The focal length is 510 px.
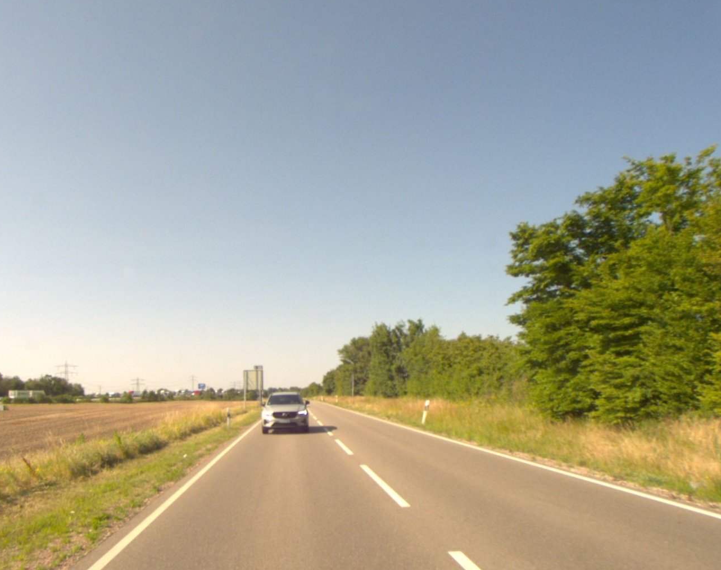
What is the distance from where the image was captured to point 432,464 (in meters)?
11.2

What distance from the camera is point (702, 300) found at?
40.0 ft

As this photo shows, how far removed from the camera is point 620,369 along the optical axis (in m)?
14.1

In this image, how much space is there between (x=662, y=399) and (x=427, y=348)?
79.1 ft

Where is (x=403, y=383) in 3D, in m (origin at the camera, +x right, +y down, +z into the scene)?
(3.49, 8.69, 45.12)

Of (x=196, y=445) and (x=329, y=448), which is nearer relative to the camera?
(x=329, y=448)

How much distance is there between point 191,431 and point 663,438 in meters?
17.2

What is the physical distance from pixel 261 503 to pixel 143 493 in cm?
249

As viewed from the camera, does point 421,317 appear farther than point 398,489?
Yes

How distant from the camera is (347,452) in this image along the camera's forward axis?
1350cm

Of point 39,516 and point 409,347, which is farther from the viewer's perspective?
point 409,347

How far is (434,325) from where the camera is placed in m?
39.8

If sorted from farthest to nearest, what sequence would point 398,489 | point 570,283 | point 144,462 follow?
point 570,283
point 144,462
point 398,489

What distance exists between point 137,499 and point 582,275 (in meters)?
14.1

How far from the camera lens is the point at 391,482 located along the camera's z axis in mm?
9014

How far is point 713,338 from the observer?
11987 mm

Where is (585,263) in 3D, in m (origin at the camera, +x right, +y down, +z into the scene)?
(6.98, -0.47, 18.22)

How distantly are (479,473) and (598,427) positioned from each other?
22.3 ft

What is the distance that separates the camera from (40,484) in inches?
324

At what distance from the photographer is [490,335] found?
33.9 metres

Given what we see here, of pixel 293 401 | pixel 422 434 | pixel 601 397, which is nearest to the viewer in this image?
pixel 601 397

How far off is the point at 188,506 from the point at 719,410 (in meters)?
10.8

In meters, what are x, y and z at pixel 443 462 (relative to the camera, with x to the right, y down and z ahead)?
(1.84, 4.02, 11.46)
